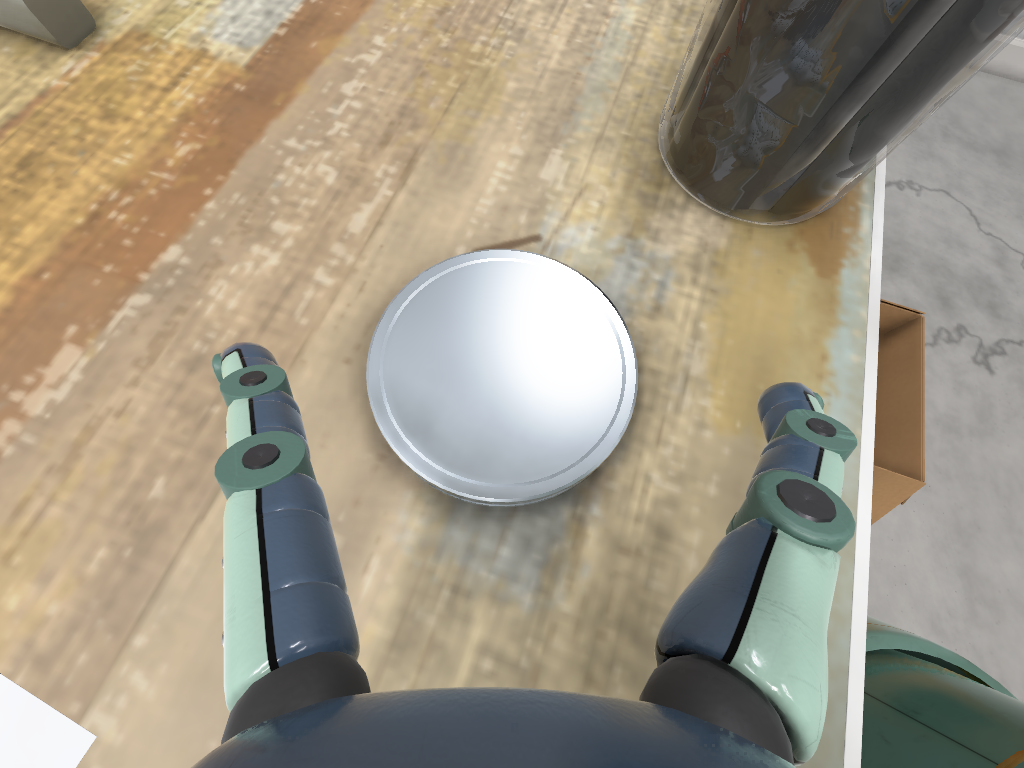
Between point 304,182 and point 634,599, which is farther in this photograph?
point 304,182

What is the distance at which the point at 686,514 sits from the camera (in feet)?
0.43

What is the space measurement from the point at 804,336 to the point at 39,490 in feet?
0.87

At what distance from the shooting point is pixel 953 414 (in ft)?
3.21

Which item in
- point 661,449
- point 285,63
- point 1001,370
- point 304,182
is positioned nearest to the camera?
point 661,449

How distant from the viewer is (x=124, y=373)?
13.8cm

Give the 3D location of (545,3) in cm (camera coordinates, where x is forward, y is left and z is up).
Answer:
(21.5, -1.8, 20.3)

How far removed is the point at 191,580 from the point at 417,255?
0.424 ft

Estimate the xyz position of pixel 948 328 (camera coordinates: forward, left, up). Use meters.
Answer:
(1.059, -1.147, 0.146)

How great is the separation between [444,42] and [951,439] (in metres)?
1.35

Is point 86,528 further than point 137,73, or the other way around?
point 137,73

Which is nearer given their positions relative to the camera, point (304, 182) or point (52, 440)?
point (52, 440)

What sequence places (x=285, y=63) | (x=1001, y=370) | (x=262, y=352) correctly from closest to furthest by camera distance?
(x=262, y=352) < (x=285, y=63) < (x=1001, y=370)

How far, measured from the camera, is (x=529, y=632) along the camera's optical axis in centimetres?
11.9

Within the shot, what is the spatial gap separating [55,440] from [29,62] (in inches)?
7.35

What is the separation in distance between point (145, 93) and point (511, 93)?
164 millimetres

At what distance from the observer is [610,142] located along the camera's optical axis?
0.605 ft

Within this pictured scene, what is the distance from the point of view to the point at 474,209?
0.17 m

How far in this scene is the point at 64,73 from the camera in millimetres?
182

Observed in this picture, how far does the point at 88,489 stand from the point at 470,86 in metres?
0.22

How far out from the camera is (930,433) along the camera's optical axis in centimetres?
96.0

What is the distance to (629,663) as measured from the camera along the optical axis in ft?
0.39

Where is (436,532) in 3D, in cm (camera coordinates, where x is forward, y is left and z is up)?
(12.6, 2.4, -4.7)
